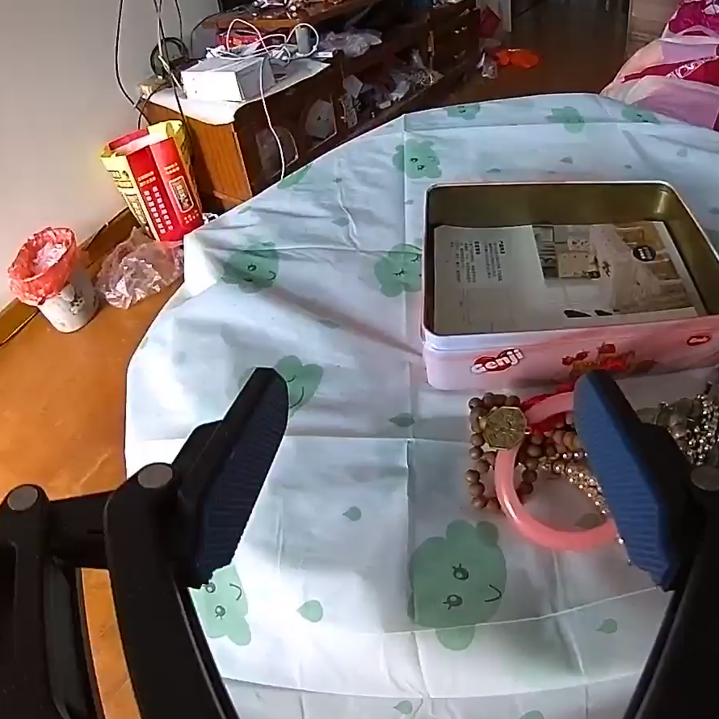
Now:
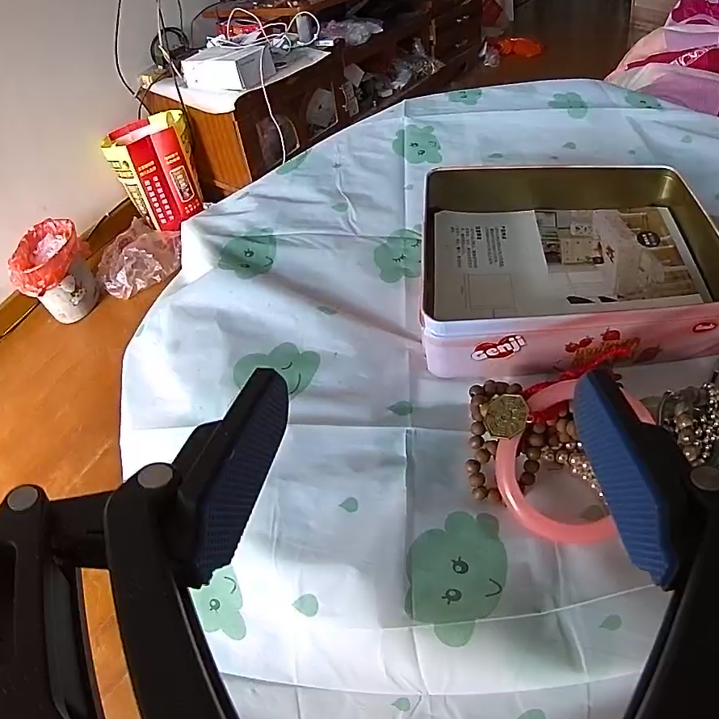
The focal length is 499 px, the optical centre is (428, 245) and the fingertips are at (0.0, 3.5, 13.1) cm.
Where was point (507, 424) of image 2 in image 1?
[505, 435]
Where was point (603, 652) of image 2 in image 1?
[601, 654]
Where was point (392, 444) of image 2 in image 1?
[394, 455]
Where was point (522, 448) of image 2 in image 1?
[520, 459]
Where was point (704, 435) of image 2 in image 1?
[697, 445]
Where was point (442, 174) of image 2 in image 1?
[442, 189]
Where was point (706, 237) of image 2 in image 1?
[700, 251]
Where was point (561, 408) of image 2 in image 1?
[558, 419]
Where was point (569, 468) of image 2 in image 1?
[566, 478]
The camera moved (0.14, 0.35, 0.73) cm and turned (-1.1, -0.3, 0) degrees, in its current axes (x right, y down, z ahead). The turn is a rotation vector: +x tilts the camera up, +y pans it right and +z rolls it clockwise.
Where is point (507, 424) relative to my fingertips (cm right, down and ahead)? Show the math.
Match in image 1: (505, 435)
Lens distortion: small
With the camera's turn undone = (505, 435) rotated by (1.1, 0.3, 0) degrees = (507, 424)
Disparity in x = 507 − 507 = 0 px, too small to triangulate
Estimated depth ≈ 21.6 cm
Right of the camera ≈ 3.6 cm
Down from the camera ≈ 8.2 cm
From the fingertips = (right, down, depth) − fingertips = (3.6, 8.2, 21.6) − (0.0, 3.5, 13.1) = (3.6, 4.7, 8.5) cm
Would the fingertips close on that exact spot? no
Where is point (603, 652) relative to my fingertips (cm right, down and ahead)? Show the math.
Match in image 1: (601, 654)
Lens distortion: too large to triangulate
Estimated depth ≈ 14.1 cm
Right of the camera ≈ 7.1 cm
Down from the camera ≈ 16.4 cm
From the fingertips = (right, down, depth) − fingertips = (7.1, 16.4, 14.1) − (0.0, 3.5, 13.1) = (7.1, 12.9, 1.0) cm
Would the fingertips close on that exact spot? no
